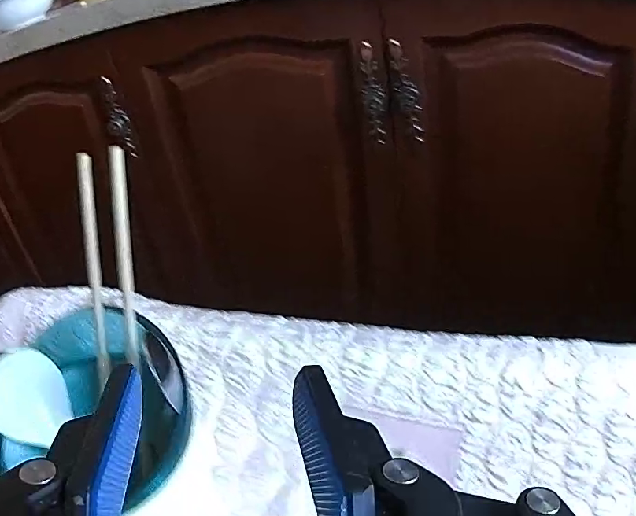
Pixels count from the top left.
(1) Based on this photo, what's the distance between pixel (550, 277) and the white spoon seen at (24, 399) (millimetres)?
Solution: I get 762 millimetres.
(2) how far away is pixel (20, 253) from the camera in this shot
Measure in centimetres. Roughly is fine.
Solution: It's about 96 centimetres away.
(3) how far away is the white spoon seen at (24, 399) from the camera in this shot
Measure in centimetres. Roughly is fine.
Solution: Looks like 23 centimetres.
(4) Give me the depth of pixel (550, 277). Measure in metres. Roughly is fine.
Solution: Pixel (550, 277) sits about 0.75 metres away.
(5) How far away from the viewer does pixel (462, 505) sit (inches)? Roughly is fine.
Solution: About 3 inches from the camera.
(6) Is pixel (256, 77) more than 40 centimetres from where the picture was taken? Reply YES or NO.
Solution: YES
